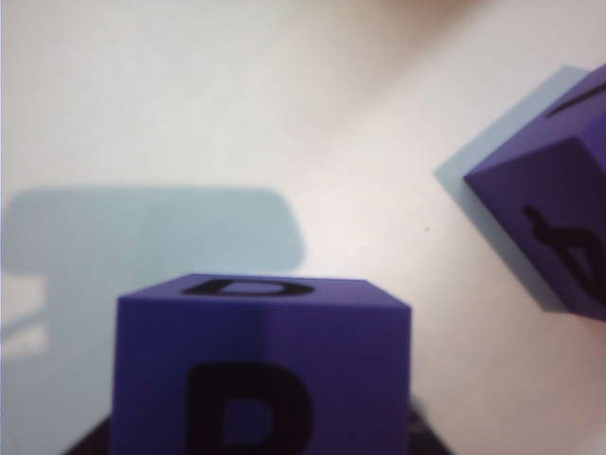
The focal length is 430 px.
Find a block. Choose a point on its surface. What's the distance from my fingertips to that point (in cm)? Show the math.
Where the fingertips would meet: pixel (269, 401), depth ~ 9.5 cm
Block: pixel (234, 365), depth ~ 7.1 cm
Ahead = object depth - fingertip depth = 7.1 - 9.5 = -2.4 cm
Right of the fingertips ~ -0.3 cm
Down from the fingertips ~ -1.5 cm
Total distance = sqrt(ahead**2 + right**2 + down**2) = sqrt((-2.4)**2 + (-0.3)**2 + (-1.5)**2) = 2.8 cm
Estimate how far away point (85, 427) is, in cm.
12.2
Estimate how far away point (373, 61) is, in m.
0.126
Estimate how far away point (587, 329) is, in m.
0.127
